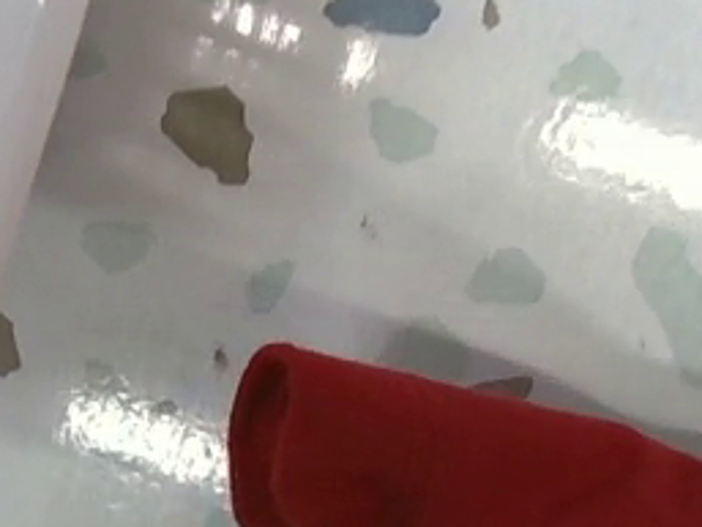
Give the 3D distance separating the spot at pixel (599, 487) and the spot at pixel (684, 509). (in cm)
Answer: 1.9 centimetres.
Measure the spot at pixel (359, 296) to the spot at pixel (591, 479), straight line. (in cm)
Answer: 5.4 centimetres.
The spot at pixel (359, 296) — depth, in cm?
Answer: 20.0 centimetres.
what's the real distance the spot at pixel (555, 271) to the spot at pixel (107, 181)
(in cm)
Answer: 8.5 centimetres.
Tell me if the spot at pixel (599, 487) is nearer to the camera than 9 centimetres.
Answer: Nope.
